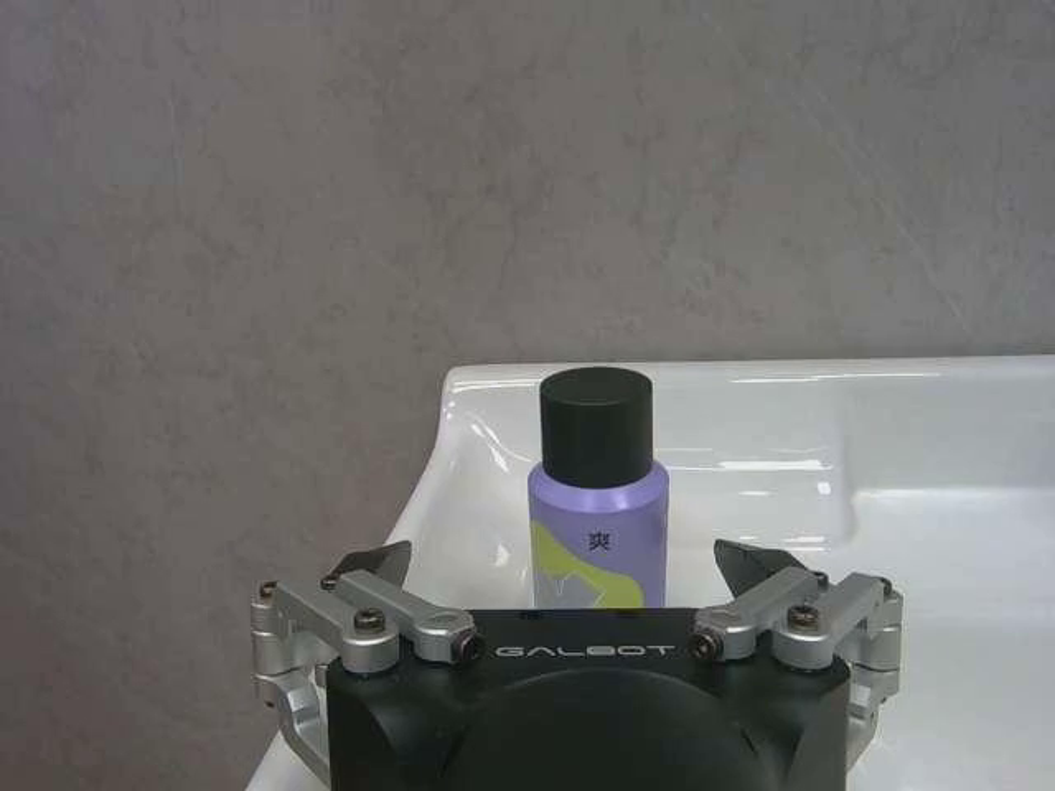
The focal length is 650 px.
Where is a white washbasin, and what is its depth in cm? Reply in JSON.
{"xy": [907, 470], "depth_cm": 35.0}
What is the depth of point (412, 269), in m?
0.372
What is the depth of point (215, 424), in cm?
42.9
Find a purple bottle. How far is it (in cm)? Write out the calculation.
Pixel: (599, 486)
Edge pixels: (529, 487), (668, 487)
Size in pixels = 668 - 529 = 139 px
True size ≈ 4.2 cm
Distance from the camera = focal length · true size / size in pixels = 650 · 4.2 / 139 = 19.6 cm
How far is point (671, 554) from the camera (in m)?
0.321
